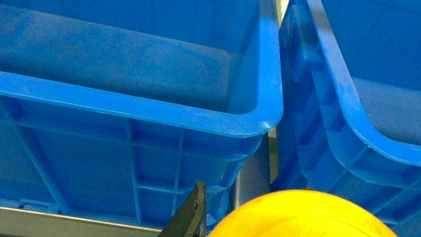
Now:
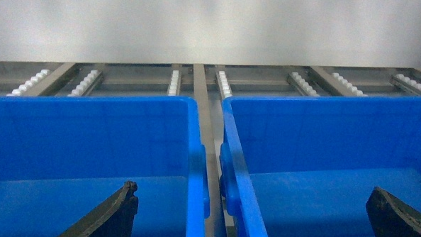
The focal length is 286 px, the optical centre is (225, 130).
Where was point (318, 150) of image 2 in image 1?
[383, 56]
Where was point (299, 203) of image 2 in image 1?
hidden
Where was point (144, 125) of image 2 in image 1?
out of view
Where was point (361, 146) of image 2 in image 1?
out of view
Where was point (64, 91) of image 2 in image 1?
out of view
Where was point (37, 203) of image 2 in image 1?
[64, 41]
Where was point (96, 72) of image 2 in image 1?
out of view
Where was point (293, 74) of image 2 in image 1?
out of view
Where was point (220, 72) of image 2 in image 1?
out of view
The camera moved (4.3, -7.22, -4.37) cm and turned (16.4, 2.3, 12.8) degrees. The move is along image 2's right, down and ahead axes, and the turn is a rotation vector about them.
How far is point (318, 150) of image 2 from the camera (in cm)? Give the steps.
In image 1: (383, 56)
Lens distortion: small
Without the rotation = (383, 56) rotated by (-16.4, -2.3, -12.8) degrees = (351, 110)
Parallax in y = 110 − 150 = -40 px
Pixels from centre = 110 − 130 = -20 px
Depth = (focal length × move down − pixels from centre × move ahead) ÷ parallax = (286 × (-7.22) − (-20) × (-4.37)) ÷ (-40) = (-2064.92 − 87.4) ÷ (-40) = -2152.32 ÷ (-40) = 53.8 cm
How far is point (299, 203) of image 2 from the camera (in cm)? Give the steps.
In image 1: hidden, so can't triangulate
Depth ≈ 48.7 cm
